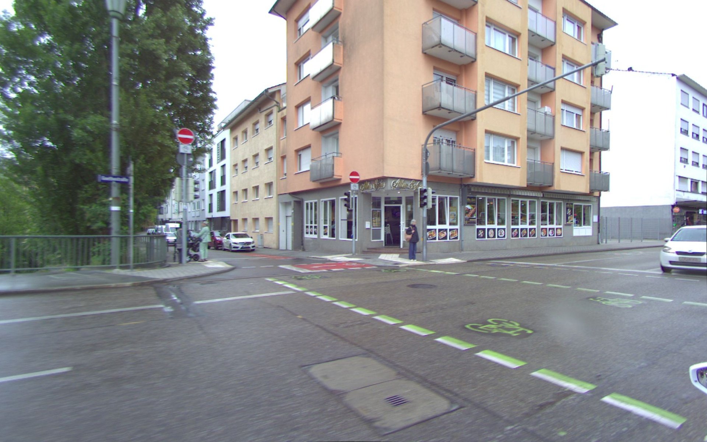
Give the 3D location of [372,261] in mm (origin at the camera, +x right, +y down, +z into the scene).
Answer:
(622, 1420, 14162)

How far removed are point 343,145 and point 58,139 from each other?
1190 centimetres

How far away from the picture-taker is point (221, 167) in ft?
141

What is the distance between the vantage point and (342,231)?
20.8 metres

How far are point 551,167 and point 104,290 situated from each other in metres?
24.1

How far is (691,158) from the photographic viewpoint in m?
41.3

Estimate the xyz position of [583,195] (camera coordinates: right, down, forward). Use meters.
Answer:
(16.97, -2.02, 27.08)

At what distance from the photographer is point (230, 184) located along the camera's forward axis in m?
38.7

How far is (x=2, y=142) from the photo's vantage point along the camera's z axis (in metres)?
12.6

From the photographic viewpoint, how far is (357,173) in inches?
717

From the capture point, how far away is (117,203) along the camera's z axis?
1176 centimetres

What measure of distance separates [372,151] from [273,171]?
13136mm

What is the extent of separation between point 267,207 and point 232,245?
14.1ft

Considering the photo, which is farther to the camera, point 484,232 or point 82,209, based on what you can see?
point 484,232

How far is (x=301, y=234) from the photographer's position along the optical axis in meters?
24.4

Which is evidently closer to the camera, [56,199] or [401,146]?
[56,199]

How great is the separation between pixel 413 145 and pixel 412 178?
60.8 inches

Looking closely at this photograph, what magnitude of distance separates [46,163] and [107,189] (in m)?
2.10

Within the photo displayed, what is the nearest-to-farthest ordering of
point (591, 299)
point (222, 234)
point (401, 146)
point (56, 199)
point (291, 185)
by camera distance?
point (591, 299), point (56, 199), point (401, 146), point (291, 185), point (222, 234)

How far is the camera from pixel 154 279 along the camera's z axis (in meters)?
9.52

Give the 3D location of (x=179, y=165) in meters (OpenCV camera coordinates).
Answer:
(-8.41, -2.68, 17.22)

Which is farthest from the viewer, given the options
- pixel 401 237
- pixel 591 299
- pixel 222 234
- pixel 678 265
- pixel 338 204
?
pixel 222 234

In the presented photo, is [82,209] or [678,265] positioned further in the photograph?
[82,209]
